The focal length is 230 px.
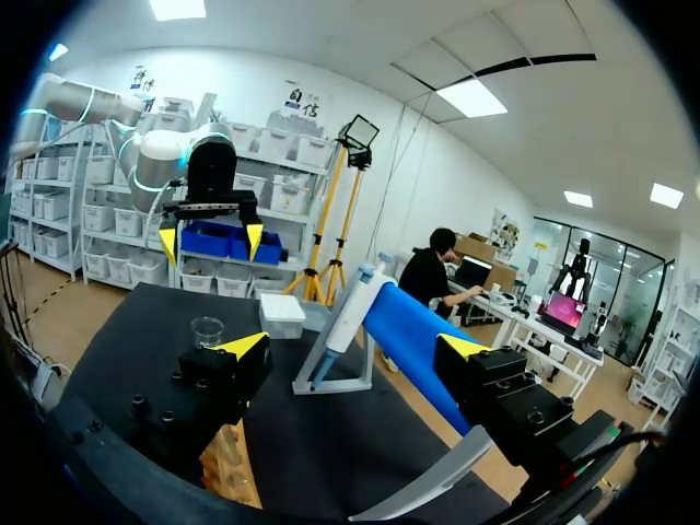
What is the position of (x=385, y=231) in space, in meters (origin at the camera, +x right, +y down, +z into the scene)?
(0.378, -0.310, 2.807)

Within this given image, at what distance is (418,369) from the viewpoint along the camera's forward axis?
0.651 ft

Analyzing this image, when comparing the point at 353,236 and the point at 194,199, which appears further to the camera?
the point at 353,236

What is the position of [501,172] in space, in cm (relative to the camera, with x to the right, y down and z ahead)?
(277.9, -159.6, 352.5)

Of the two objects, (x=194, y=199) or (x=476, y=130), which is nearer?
(x=194, y=199)

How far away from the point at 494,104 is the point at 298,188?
2.15 m

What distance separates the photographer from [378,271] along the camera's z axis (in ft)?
0.95

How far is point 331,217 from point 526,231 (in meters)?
4.89

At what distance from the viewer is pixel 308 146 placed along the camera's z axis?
1673 mm

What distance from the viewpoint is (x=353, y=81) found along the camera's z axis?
2098 millimetres

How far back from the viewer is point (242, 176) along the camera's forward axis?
1.53 meters

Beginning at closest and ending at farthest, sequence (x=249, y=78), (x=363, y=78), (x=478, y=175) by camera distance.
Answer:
(x=249, y=78) < (x=363, y=78) < (x=478, y=175)

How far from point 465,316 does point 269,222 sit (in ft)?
9.23

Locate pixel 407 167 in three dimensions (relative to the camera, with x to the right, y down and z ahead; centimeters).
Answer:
(66.1, -111.2, 270.1)

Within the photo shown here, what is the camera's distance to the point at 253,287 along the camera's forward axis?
1.96 m

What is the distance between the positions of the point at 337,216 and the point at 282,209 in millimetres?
818

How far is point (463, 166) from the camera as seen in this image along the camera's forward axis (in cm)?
308.4

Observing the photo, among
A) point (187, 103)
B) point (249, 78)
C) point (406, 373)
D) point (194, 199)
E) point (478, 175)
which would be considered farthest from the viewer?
point (478, 175)

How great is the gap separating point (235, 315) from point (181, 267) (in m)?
1.50

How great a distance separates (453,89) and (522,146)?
4.654 ft

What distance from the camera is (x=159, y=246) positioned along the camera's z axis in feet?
4.57

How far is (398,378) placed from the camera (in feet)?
5.17

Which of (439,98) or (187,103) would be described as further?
(439,98)
